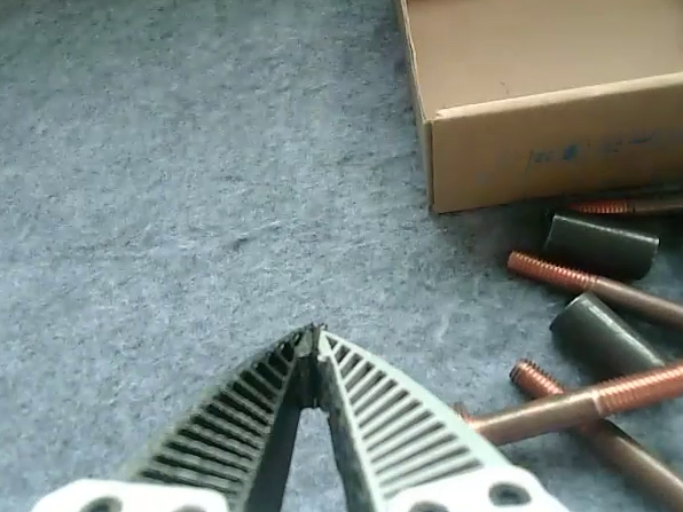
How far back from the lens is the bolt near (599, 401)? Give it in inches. 5.6 in
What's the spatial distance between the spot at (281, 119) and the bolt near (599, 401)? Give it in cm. 18.1 cm
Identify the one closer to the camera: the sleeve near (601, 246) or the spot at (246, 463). the spot at (246, 463)
